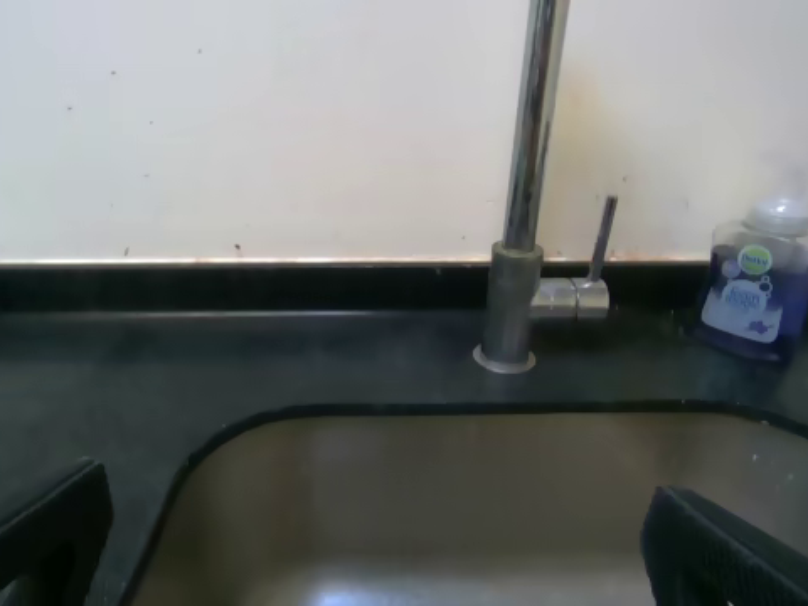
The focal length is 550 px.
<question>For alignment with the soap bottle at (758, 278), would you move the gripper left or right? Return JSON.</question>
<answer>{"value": "right"}</answer>
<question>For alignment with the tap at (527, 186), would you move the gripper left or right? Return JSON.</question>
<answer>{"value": "right"}</answer>
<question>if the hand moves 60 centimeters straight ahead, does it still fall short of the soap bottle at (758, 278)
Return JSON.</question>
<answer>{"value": false}</answer>
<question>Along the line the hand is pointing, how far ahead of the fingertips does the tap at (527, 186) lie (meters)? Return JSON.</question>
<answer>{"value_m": 0.303}</answer>
